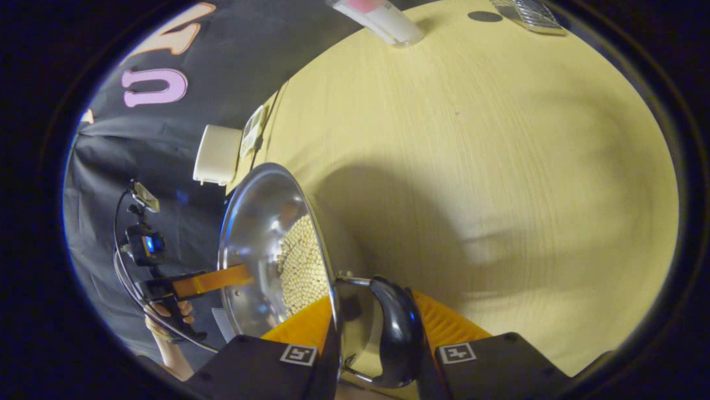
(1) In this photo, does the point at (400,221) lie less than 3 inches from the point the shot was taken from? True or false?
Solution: False.
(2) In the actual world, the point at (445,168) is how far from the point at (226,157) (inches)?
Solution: 29.1 inches.
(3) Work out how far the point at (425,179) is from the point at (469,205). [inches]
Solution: 1.7 inches.
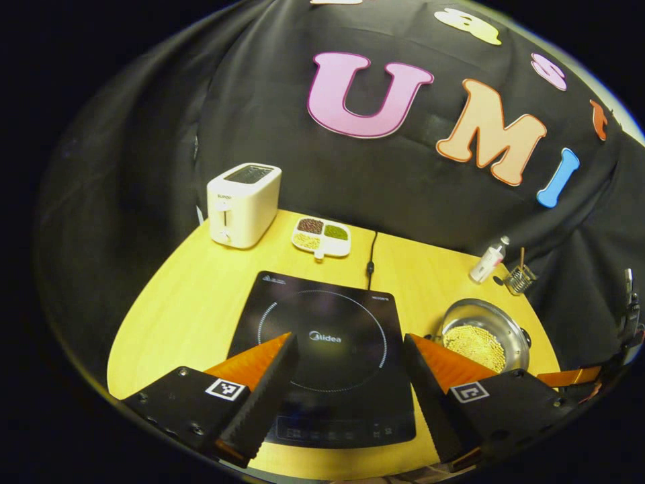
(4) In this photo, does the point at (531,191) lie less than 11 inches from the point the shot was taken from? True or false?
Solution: False.
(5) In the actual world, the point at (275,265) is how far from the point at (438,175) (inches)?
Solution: 20.4 inches.
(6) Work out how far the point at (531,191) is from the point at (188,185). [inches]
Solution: 48.3 inches.
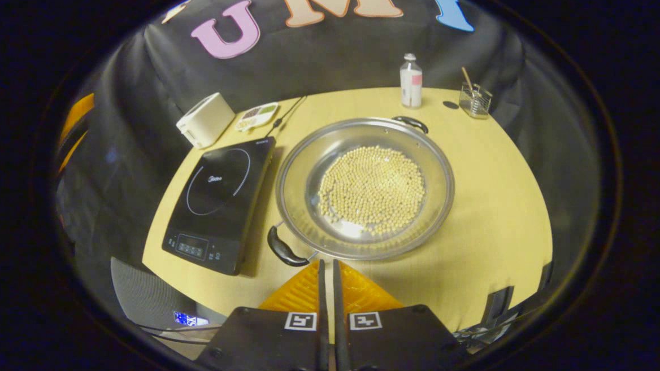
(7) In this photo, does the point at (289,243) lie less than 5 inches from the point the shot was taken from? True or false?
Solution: False.
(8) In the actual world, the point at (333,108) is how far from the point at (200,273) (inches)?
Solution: 24.7 inches.
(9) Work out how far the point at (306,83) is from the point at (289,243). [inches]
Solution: 24.1 inches.
